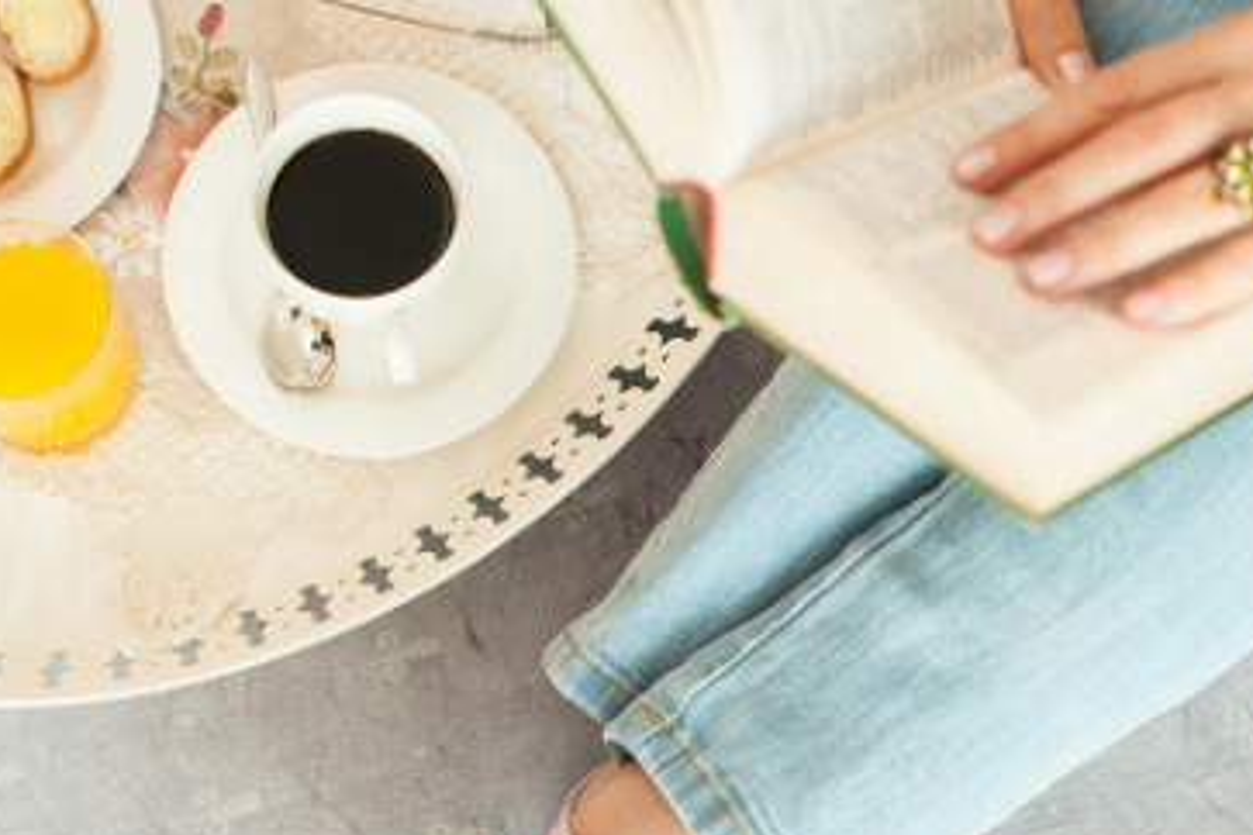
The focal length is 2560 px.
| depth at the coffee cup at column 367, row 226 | 0.904 meters |
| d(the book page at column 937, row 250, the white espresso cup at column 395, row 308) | 0.238 meters |
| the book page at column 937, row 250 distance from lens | 0.759 meters |
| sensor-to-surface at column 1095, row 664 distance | 0.873 meters |
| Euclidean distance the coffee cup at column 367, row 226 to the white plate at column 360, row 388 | 0.063 meters |
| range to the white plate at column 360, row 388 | 0.935 meters |
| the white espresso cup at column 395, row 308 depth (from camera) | 0.899 meters |
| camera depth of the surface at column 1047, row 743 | 0.876 meters |
